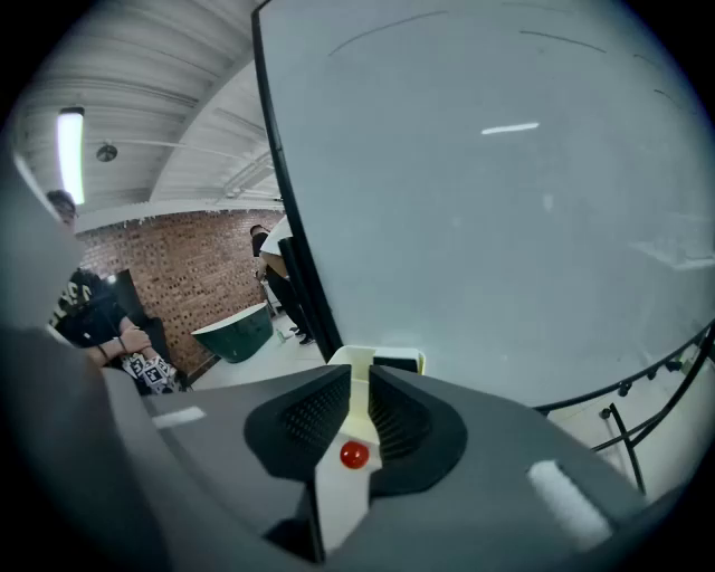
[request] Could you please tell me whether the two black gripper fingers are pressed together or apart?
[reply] The two black gripper fingers are apart, with a gap between them.
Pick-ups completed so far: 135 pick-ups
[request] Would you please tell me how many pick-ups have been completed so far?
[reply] So far, 135 pick-ups have been completed.
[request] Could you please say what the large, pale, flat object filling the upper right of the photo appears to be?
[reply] It appears to be a whiteboard with a dark frame.
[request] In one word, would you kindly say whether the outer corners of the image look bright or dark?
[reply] Dark
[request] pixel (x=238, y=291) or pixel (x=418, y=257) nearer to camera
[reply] That would be pixel (x=418, y=257).
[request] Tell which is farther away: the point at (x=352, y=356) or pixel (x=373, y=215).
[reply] The point at (x=352, y=356) is more distant.
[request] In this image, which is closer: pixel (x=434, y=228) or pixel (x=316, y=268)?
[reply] The closer one is pixel (x=434, y=228).
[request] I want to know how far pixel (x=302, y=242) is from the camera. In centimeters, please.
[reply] Somewhere near 19.3 centimetres.
